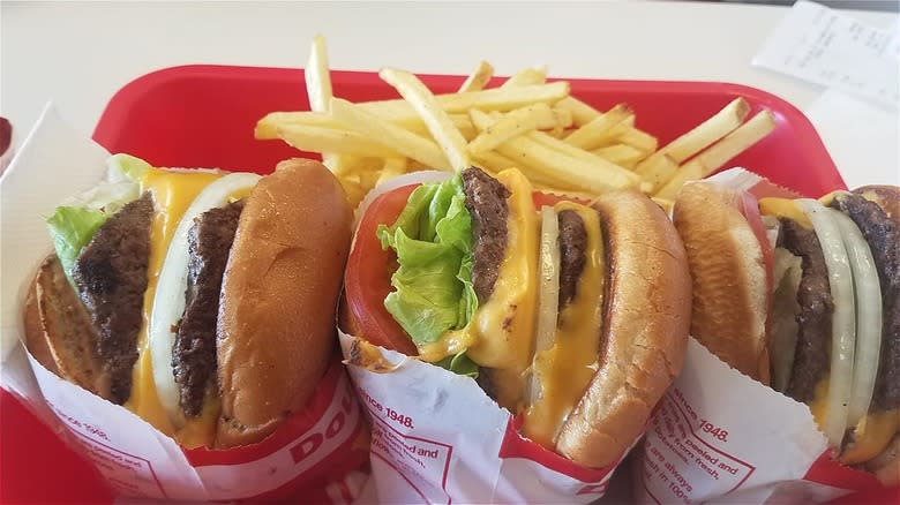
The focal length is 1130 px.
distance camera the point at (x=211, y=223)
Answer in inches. 15.1 in
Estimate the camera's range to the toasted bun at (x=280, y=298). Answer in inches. 14.9 in
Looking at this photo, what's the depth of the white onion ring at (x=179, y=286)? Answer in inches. 14.9 in
